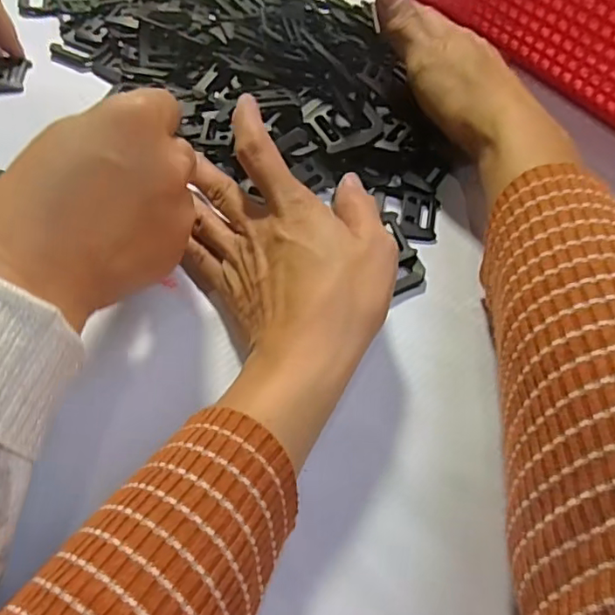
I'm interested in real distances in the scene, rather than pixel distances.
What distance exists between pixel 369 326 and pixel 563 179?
0.110m

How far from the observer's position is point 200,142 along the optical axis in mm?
327

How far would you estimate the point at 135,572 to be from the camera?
0.151 m

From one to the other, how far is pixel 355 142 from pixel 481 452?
185 mm

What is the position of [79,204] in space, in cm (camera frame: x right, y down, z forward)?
(-8.4, -3.7, 19.2)

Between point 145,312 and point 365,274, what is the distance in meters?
0.114

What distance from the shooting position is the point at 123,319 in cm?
26.6

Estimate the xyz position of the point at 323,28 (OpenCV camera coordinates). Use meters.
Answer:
(0.007, -0.190, 0.403)

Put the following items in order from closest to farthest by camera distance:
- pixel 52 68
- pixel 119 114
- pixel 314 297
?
pixel 119 114 < pixel 314 297 < pixel 52 68

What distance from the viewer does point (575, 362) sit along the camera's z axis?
0.663 feet

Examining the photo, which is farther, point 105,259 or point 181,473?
point 105,259

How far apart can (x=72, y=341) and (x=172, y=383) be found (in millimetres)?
76

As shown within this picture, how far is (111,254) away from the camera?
7.97 inches

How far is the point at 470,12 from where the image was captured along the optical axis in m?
0.429

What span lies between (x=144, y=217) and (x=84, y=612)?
140 millimetres

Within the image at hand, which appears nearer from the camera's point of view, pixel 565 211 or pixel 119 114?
pixel 119 114

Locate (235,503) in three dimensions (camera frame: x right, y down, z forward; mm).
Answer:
(-24, 66, 173)

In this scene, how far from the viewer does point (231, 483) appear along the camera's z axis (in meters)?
0.175

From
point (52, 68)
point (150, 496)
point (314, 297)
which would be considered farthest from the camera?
point (52, 68)

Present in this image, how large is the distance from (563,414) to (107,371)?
191 mm

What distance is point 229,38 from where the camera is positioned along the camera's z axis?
14.56 inches

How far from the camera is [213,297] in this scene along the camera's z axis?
0.929 ft

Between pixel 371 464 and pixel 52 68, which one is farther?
pixel 52 68
